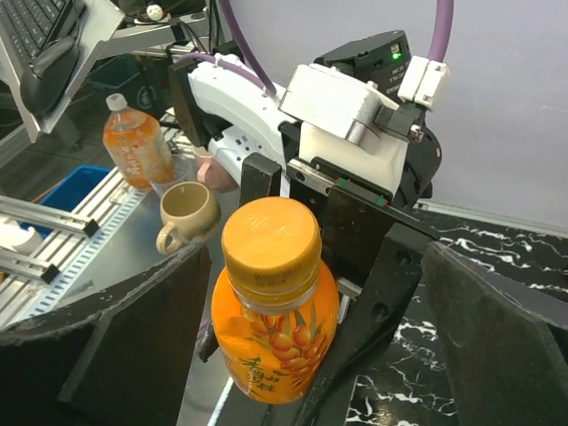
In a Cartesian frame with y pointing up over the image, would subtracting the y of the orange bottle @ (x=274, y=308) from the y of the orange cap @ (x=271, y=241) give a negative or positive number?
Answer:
Positive
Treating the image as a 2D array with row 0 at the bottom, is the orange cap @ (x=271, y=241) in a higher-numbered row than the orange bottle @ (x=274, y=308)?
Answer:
Yes
